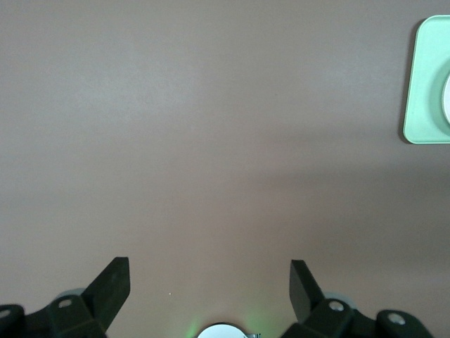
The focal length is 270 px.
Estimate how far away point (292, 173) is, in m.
0.640
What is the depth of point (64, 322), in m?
0.093
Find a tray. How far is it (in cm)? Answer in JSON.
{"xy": [427, 126], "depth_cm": 61.6}
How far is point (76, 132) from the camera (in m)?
0.613
